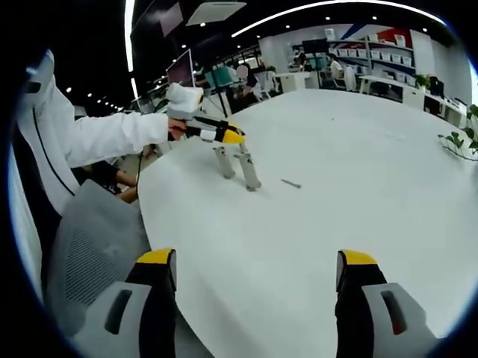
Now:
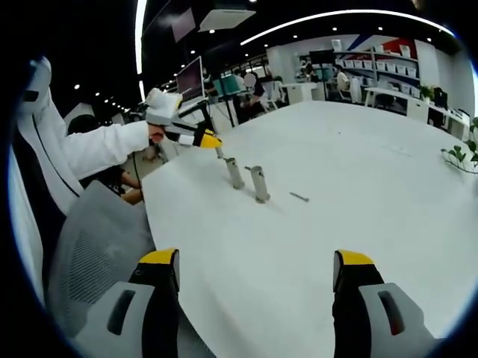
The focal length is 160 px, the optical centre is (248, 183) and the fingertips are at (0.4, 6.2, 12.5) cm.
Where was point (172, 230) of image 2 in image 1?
[166, 225]
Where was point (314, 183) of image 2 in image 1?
[309, 171]
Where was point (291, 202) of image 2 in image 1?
[284, 189]
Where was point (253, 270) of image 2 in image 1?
[246, 261]
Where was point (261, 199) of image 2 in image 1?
[252, 187]
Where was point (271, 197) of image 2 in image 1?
[262, 184]
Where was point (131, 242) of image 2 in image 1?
[127, 241]
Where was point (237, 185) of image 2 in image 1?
[228, 174]
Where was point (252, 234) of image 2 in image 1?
[243, 224]
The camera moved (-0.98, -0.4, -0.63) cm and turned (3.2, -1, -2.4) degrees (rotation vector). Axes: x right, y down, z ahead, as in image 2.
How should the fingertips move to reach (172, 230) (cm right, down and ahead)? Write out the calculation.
Same point in image 1: (166, 225)
Lens distortion: too large to triangulate
Depth ≈ 27.5 cm
Right of the camera ≈ -14.9 cm
Down from the camera ≈ 9.1 cm
From the fingertips = (right, down, depth) − fingertips = (-14.9, 9.1, 27.5) − (0.4, 6.2, 12.5) = (-15.3, 2.9, 15.0) cm
Between the fingers? no
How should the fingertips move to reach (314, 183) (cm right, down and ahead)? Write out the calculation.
Same point in image 1: (309, 171)
Lens distortion: small
Corrected for the turn = (309, 171) rotated by (-3.2, 1, 2.4) degrees = (312, 183)
Shift in x = 312 − 314 = -2 px, too small to triangulate
Depth ≈ 28.7 cm
Right of the camera ≈ 12.6 cm
Down from the camera ≈ 0.1 cm
From the fingertips = (right, down, depth) − fingertips = (12.6, 0.1, 28.7) − (0.4, 6.2, 12.5) = (12.2, -6.1, 16.2) cm
Between the fingers? no
